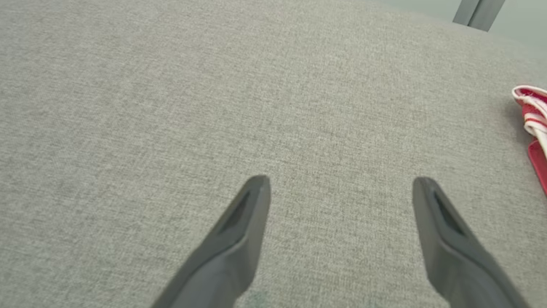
Q: what's the real distance the spot at (17, 298) to the spot at (283, 76)
Report lengths in metres. Reply in plain English.
A: Taking depth into account, the spot at (17, 298) and the spot at (283, 76) are 0.174 m apart.
Q: 0.08 m — is the spot at (324, 267) closer than that to the camera? (yes/no)
A: no
Q: Depth of the spot at (53, 17) from the viewer? Report lengths in metres. Reply in plain English.
A: Looking through the camera, the spot at (53, 17) is about 0.269 m away.
Q: How far would I have to move to get from the spot at (446, 215) to the spot at (121, 143) in a straight line? Report lengths in metres. Reply in plain English.
A: Measured in 3D, the distance from the spot at (446, 215) to the spot at (121, 143) is 0.158 m.
Q: Which is further into the scene, the spot at (121, 143) or the spot at (283, 76)? Reply in plain English.
A: Of the spot at (121, 143) and the spot at (283, 76), the one farther from the camera is the spot at (283, 76).
Q: camera to the spot at (129, 226) distance pls
Report lengths in metres. Reply in plain English.
A: The range from the camera to the spot at (129, 226) is 0.157 m.
